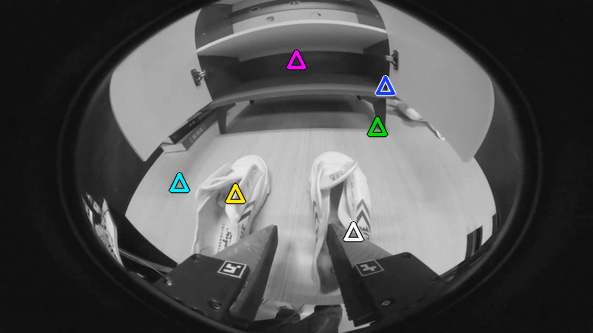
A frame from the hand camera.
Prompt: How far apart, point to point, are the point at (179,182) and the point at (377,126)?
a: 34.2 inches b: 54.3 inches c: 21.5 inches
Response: c

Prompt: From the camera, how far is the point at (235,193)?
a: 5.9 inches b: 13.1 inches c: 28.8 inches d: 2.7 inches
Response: a

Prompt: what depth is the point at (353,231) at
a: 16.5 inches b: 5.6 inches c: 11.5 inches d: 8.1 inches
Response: b

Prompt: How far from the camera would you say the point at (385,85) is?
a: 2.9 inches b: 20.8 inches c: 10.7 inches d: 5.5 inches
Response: c

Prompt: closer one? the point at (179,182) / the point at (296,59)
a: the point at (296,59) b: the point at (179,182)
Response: b

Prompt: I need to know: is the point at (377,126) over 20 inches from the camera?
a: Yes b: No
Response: b

